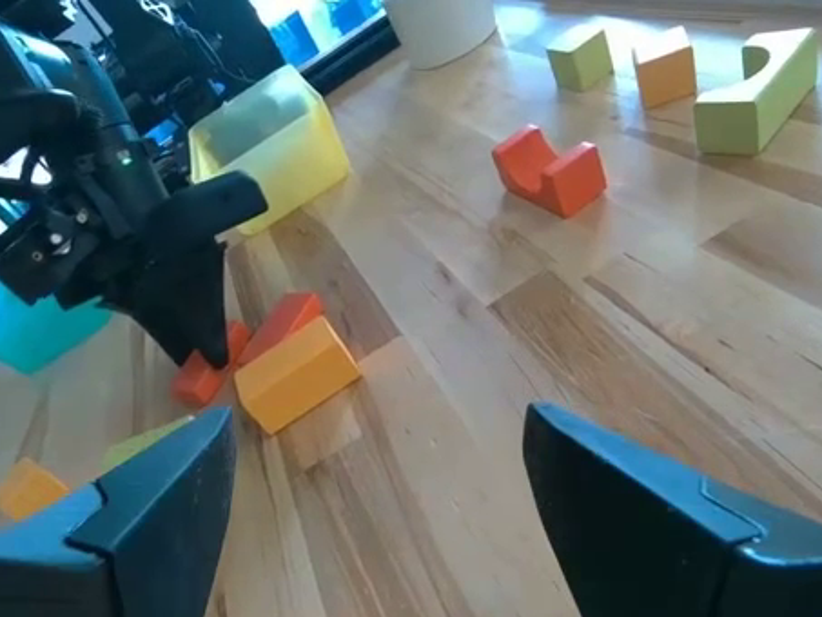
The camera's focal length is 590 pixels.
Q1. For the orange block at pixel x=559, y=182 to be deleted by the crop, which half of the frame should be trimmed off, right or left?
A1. right

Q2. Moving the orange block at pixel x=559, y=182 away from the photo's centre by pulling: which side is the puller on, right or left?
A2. right

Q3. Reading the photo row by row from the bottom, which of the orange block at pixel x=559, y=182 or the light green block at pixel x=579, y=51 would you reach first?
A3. the orange block

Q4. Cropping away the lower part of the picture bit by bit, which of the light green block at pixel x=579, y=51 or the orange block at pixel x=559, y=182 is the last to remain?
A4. the light green block

